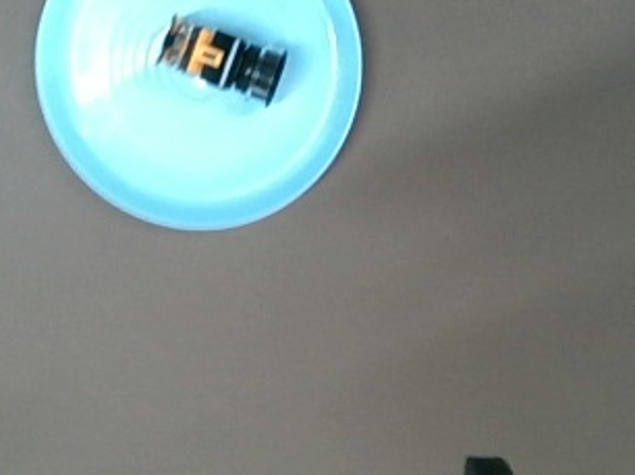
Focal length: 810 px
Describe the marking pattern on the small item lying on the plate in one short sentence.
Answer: It has an orange patch and a thin pale band against black.
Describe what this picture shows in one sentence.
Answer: A small black and orange cylindrical object lies on a round light blue plate, which rests on a plain grey-brown surface.
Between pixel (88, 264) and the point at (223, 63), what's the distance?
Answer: 15.9 centimetres
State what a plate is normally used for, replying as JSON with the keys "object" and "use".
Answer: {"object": "plate", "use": "holding or serving food"}
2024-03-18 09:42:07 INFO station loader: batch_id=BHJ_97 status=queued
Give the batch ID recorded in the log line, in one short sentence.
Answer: The batch ID is BHJ_97.
